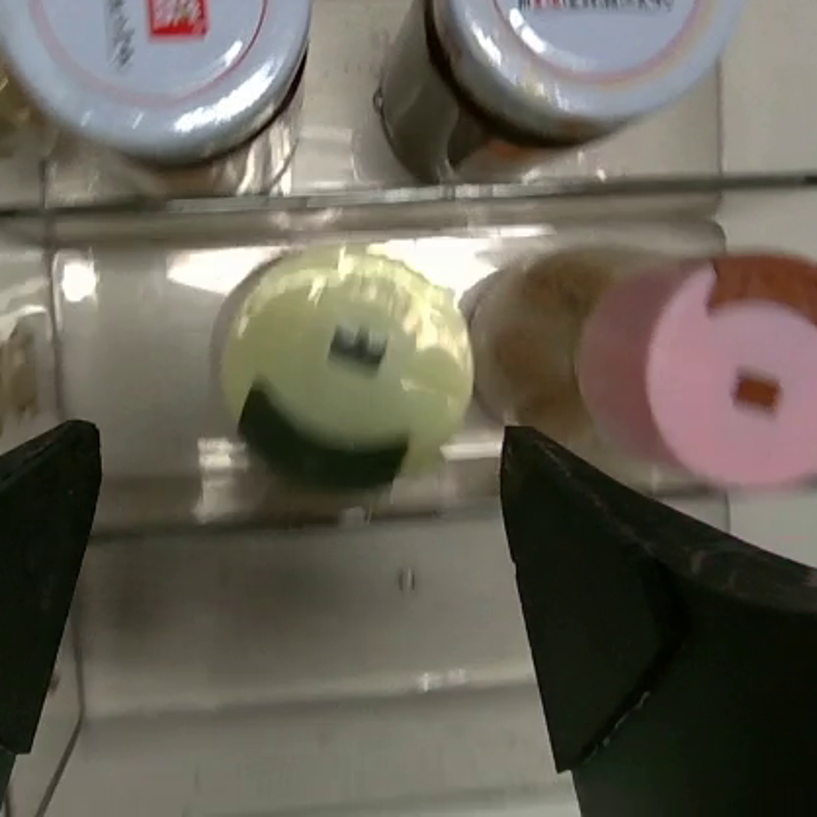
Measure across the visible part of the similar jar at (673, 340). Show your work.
Actual size ≈ 4.2 cm
Edges: (672, 471), (675, 258)
Size in the image = √((675 - 672)² + (471 - 258)²) = 213 px
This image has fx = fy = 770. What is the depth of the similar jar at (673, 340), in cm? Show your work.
Depth = focal length · actual size / size in the image = 770 · 4.2 / 213 = 15.2 cm
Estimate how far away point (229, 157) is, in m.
0.169
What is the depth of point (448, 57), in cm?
16.3
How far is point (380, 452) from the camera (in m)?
0.141
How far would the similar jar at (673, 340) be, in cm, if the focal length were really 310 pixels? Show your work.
Depth = focal length · actual size / size in the image = 310 · 4.2 / 213 = 6.1 cm
